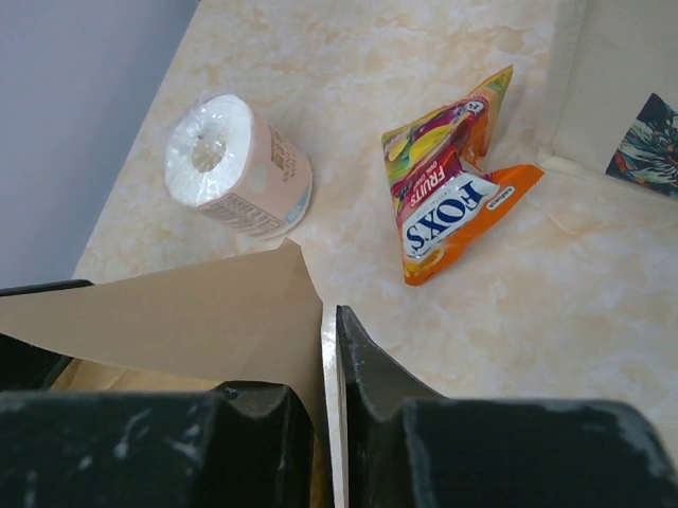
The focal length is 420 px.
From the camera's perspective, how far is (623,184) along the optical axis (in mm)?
321

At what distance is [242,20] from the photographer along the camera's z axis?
56.2cm

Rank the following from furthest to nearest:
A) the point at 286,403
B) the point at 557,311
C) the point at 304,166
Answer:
the point at 304,166 > the point at 557,311 > the point at 286,403

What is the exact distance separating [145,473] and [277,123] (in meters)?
0.493

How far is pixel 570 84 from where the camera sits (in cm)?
23.0

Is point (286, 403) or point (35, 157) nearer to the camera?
point (286, 403)

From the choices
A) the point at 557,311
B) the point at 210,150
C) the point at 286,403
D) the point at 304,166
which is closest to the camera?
the point at 286,403

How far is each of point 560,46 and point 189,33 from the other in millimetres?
567

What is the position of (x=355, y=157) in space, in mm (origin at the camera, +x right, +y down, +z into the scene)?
(17, -104, 431)

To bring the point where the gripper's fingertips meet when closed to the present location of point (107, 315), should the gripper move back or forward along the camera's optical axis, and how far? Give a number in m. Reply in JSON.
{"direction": "back", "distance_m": 0.023}

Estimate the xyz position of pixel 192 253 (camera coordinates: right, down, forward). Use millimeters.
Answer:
(-174, -5, 491)

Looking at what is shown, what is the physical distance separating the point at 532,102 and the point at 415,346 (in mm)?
241

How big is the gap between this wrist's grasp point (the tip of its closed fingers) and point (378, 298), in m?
0.237

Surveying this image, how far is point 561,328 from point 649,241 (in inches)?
3.56

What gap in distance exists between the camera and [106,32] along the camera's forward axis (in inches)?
22.31

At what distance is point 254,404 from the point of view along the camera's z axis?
0.218 ft

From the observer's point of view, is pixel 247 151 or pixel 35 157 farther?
pixel 35 157

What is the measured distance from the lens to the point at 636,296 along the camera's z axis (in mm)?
301

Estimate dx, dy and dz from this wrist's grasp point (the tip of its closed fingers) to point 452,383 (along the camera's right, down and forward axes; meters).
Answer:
(0.097, 0.083, 0.189)

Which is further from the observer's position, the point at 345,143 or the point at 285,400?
the point at 345,143

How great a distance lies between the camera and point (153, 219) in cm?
53.6

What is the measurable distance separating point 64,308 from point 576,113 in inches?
11.17

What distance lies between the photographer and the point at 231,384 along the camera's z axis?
0.260ft

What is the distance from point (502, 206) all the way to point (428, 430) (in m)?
0.305

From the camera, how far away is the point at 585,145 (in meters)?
0.279

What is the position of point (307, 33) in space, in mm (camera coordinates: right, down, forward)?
(-38, -274, 505)

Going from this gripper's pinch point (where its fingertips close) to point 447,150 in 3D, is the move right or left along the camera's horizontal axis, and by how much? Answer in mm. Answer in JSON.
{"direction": "right", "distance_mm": 82}
